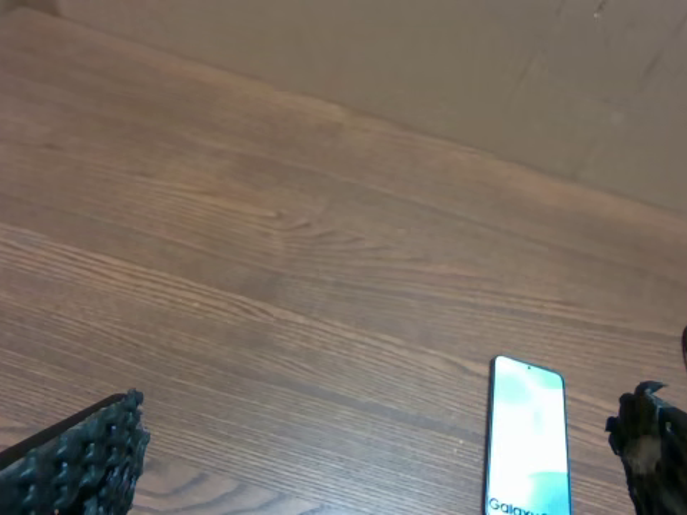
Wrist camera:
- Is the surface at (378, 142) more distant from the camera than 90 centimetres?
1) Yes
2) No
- 2
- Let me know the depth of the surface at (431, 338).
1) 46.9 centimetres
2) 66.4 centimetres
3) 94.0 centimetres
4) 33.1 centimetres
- 1
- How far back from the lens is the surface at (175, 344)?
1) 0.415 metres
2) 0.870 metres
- 1
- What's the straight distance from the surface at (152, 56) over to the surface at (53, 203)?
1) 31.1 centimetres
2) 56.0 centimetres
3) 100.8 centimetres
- 1
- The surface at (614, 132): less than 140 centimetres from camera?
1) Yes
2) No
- 1
